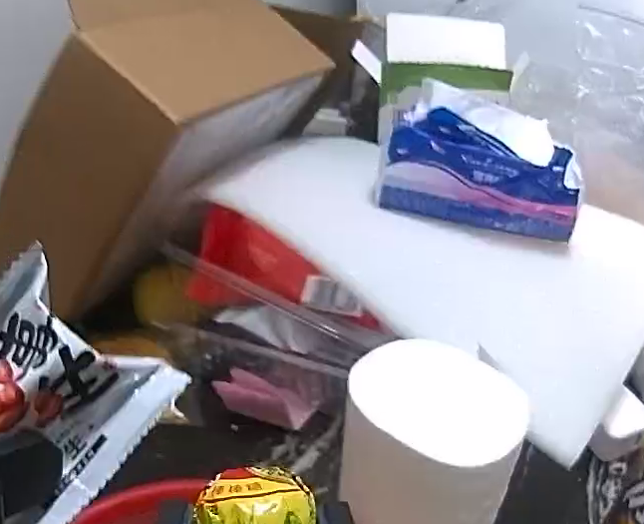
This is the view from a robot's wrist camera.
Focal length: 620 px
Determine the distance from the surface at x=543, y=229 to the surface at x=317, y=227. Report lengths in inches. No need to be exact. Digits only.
6

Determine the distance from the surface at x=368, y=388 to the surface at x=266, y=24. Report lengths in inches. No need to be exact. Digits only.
13

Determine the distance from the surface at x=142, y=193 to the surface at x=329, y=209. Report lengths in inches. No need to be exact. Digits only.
5

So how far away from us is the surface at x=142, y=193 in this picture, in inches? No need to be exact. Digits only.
14

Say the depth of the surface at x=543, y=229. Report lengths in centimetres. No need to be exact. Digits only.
42

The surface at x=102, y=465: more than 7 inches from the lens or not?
no

